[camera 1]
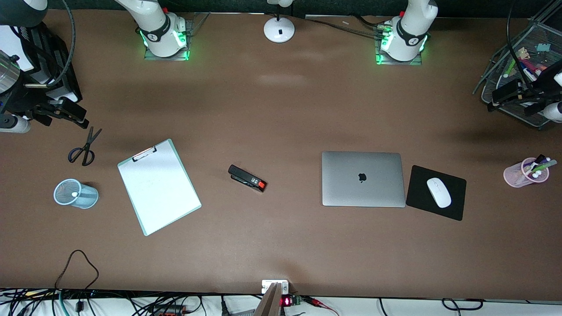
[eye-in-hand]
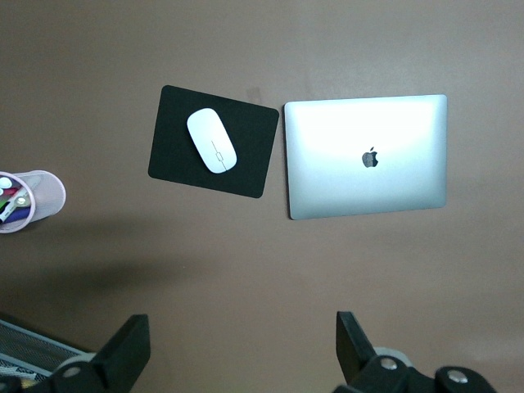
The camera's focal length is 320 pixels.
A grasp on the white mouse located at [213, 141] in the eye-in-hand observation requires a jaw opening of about 2.2 inches.
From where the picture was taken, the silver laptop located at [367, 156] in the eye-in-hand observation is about 22.7 inches away.
